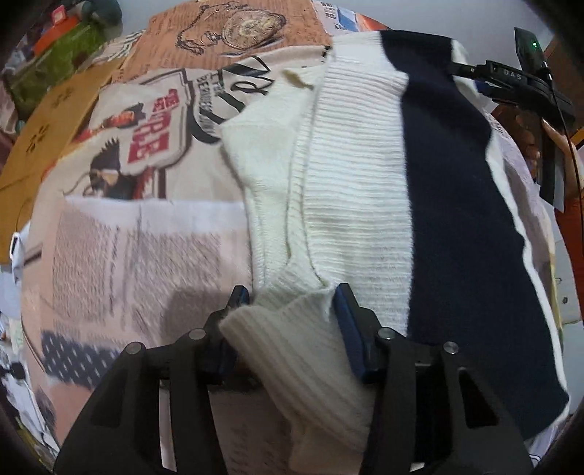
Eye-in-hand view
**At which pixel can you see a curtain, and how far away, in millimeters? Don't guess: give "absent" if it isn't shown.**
absent

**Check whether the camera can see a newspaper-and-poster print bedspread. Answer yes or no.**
yes

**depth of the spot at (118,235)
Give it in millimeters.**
121 millimetres

